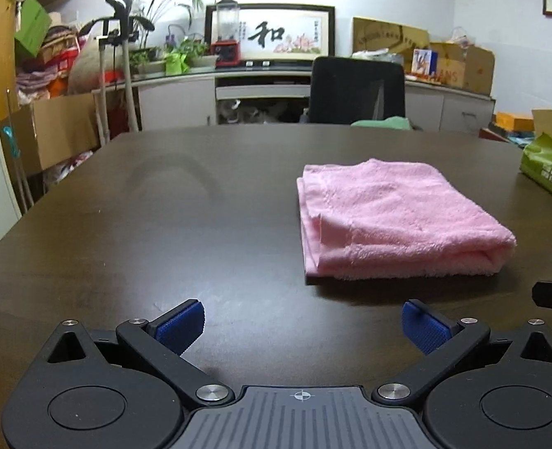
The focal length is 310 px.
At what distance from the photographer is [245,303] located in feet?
0.615

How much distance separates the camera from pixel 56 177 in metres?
1.250

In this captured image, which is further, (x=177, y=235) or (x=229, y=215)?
(x=229, y=215)

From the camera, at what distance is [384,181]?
0.277 meters

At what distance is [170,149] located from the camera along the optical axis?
460 mm

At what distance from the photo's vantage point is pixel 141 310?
0.179 m

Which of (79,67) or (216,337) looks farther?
(79,67)

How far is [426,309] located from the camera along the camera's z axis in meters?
0.111

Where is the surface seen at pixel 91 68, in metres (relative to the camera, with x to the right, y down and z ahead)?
(-1.095, -0.896, 1.381)

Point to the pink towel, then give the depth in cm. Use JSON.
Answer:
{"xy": [400, 218], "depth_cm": 22.8}

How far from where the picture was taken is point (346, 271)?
196 mm

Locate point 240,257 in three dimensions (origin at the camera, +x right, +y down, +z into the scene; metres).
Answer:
(-0.027, 0.024, 0.228)

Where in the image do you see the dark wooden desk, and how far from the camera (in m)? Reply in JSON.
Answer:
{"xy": [173, 230], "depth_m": 0.259}

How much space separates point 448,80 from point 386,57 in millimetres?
516

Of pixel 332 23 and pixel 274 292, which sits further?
pixel 332 23

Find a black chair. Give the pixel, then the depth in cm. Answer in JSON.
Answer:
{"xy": [357, 90], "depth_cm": 127.0}

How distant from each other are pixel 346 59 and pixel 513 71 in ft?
3.497

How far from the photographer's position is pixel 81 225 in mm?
267
